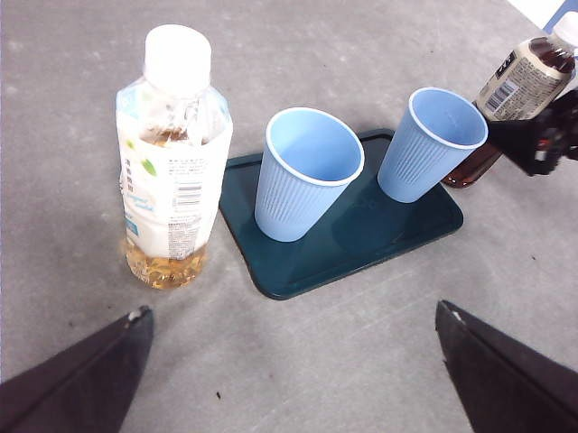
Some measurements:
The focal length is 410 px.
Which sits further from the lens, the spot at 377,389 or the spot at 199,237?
the spot at 377,389
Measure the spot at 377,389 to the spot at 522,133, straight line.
28.1 cm
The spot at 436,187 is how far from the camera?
48.5 cm
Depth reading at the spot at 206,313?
33.6 cm
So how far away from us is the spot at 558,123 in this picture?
38.1 cm
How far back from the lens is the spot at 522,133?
40.5 cm
